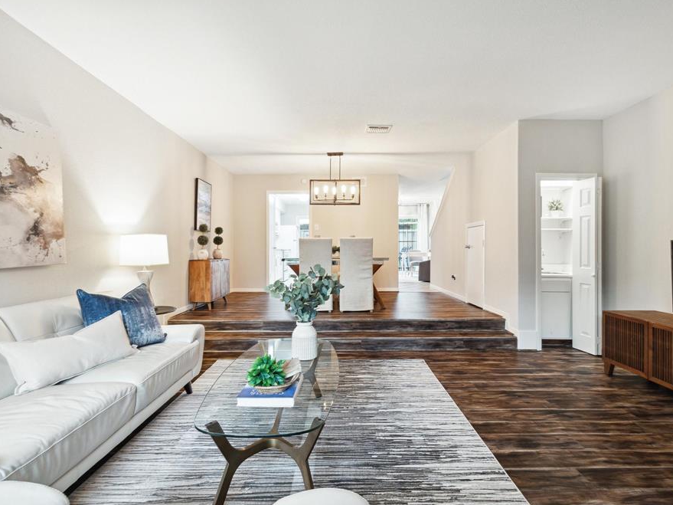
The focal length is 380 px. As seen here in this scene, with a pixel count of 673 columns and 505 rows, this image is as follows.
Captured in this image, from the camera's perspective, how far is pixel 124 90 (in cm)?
368

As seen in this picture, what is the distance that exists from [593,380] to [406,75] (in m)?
3.24

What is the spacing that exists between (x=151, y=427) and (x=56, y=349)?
82 centimetres

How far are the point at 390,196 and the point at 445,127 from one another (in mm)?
3201

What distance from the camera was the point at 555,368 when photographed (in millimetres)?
3823

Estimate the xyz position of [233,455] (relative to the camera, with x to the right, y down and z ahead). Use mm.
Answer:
(-488, 965, 1823)

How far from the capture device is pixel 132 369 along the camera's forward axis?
235 centimetres

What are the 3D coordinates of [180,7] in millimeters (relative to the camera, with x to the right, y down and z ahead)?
(-968, -1519, 2382)

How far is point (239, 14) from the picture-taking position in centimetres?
247

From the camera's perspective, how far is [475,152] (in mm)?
6072

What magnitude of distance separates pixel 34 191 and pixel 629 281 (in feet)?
17.8

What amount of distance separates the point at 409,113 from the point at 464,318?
8.64 ft

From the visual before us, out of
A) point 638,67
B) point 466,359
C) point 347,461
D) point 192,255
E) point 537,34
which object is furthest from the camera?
point 192,255

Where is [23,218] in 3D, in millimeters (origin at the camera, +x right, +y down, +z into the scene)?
(-2073, -223, 2552)

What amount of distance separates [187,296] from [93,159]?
105 inches

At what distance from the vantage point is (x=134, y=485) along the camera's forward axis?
193 centimetres

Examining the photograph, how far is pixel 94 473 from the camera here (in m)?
2.03

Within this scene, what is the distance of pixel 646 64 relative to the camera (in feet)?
10.2

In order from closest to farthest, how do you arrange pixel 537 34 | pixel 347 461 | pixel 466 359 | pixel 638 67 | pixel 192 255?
pixel 347 461, pixel 537 34, pixel 638 67, pixel 466 359, pixel 192 255

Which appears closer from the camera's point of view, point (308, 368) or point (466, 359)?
point (308, 368)

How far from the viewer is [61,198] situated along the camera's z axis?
2.92 metres

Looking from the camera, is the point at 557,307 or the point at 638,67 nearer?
the point at 638,67

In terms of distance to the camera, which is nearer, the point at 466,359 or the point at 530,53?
the point at 530,53
